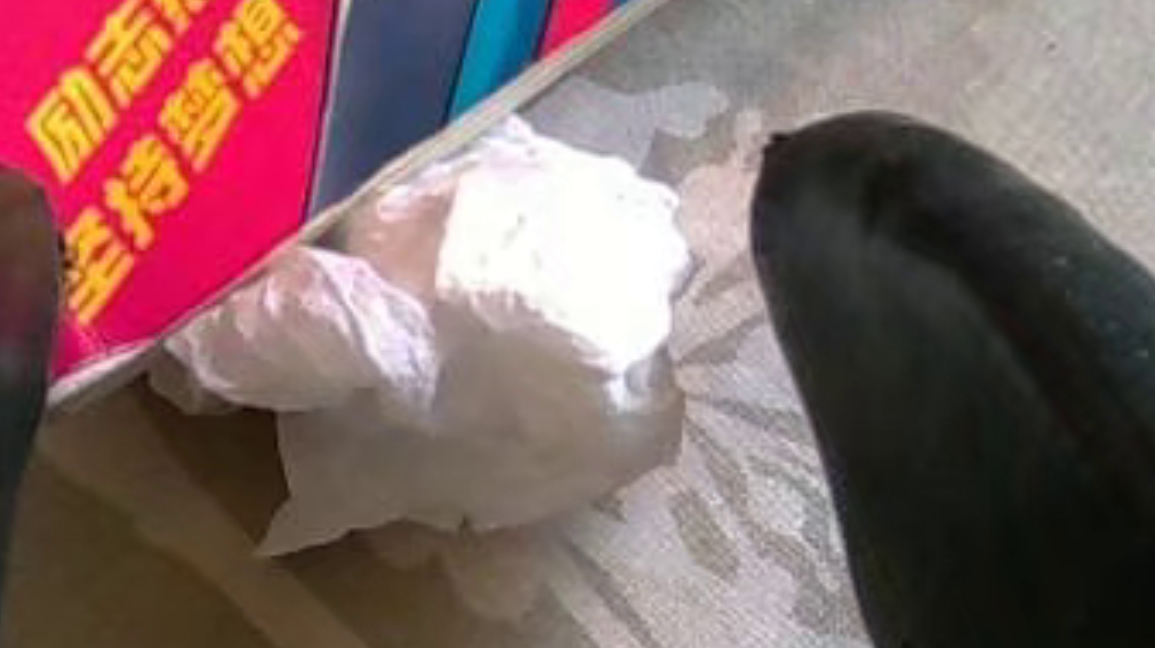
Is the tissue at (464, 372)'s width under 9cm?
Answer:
yes
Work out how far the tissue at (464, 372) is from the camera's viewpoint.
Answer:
~10cm
